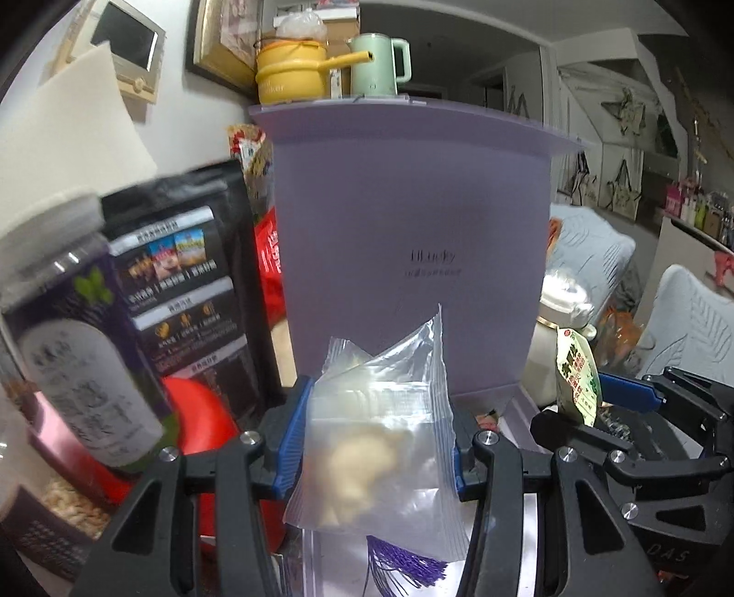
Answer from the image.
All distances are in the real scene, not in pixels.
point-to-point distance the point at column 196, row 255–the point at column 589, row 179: 225.0cm.
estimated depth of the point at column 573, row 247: 51.5cm.
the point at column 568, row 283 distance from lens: 23.7cm.
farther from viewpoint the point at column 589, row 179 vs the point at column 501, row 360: The point at column 589, row 179.
